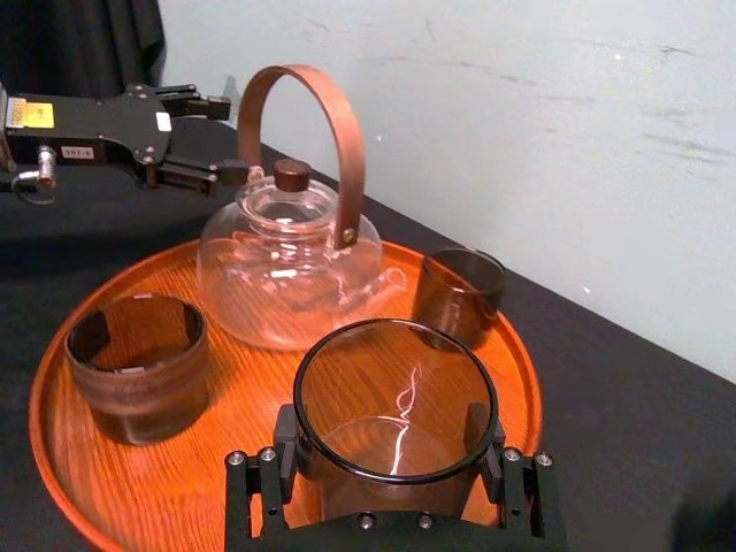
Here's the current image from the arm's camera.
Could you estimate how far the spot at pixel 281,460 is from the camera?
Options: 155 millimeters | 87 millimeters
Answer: 155 millimeters
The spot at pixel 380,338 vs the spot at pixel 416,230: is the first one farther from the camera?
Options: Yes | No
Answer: No
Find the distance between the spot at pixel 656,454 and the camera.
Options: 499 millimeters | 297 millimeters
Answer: 297 millimeters
